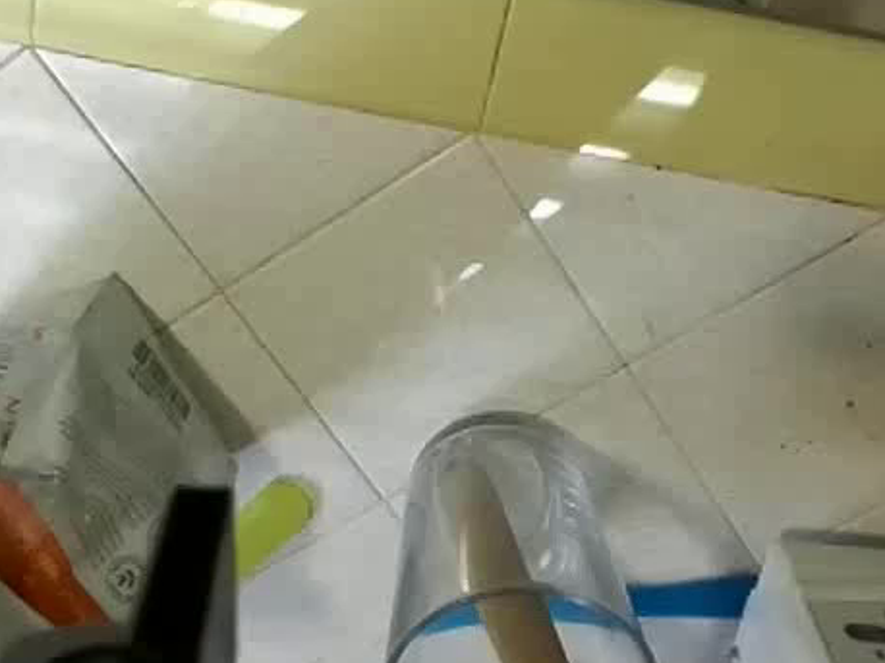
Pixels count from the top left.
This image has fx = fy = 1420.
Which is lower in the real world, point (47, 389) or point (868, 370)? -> point (868, 370)
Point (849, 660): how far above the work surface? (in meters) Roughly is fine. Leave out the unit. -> 0.09
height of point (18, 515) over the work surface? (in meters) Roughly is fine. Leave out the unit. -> 0.12
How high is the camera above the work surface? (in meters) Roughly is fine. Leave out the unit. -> 0.47
